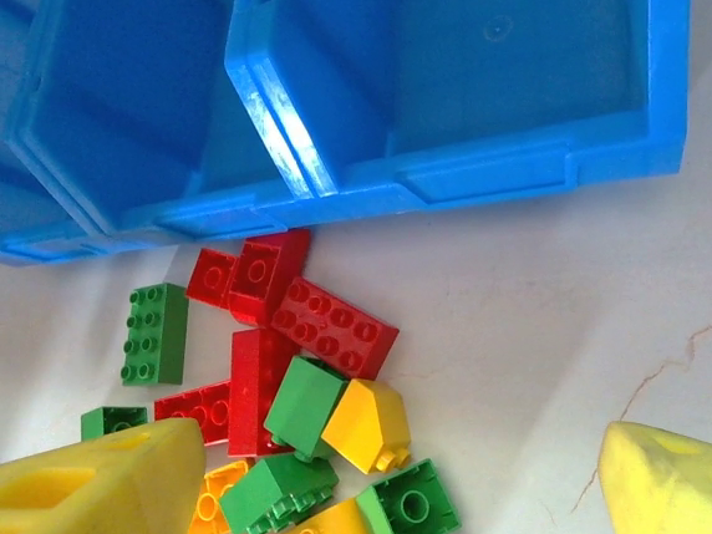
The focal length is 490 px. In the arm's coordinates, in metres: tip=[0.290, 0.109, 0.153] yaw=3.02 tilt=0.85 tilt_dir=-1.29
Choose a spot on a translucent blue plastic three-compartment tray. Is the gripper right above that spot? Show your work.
Translucent blue plastic three-compartment tray: at (523, 176)
Where the gripper would land: (530, 430)
Offset right in the image ≈ 0.012 m
Offset up in the image ≈ 0.103 m
Image right, in the arm's axes = (cos(yaw), sin(yaw)) = (cos(3.02), sin(3.02)) = (-0.993, 0.121)
Image up, in the arm's axes = (-sin(yaw), cos(yaw)) = (-0.121, -0.993)
Move = offset right × image right + offset up × image up = 0.012 × (-0.993, 0.121) + 0.103 × (-0.121, -0.993) = (-0.024, -0.101) m
Target = tip + move = (0.290, 0.109) + (-0.024, -0.101) = (0.266, 0.008) m
Distance to move = √((-0.024)² + (-0.101)²) = 0.104 m
Lined up (within 0.02 m)? 0.104 ≥ 0.02, so no
